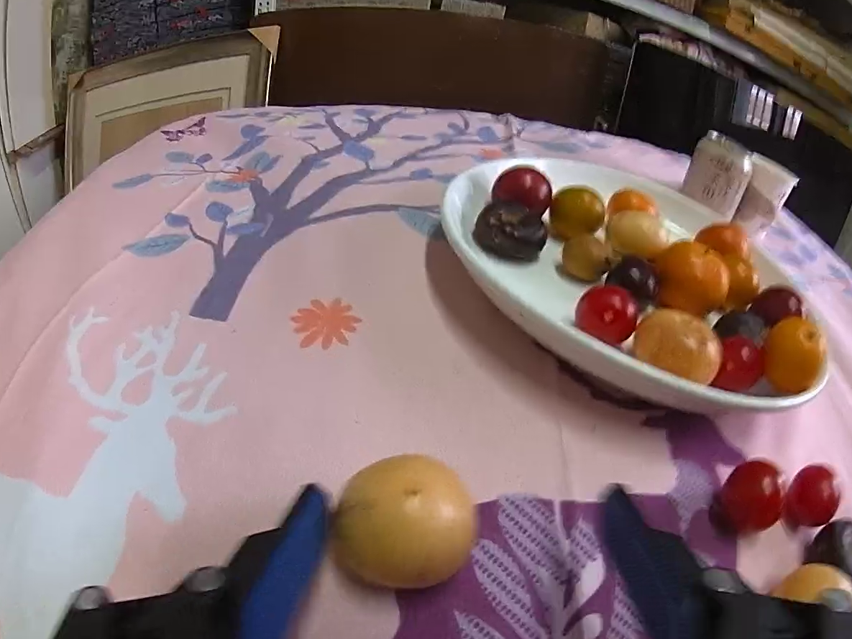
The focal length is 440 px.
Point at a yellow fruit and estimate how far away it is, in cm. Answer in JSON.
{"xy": [403, 522], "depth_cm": 10.8}
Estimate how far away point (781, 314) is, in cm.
21.1
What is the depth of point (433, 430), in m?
0.17
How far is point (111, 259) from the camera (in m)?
0.20
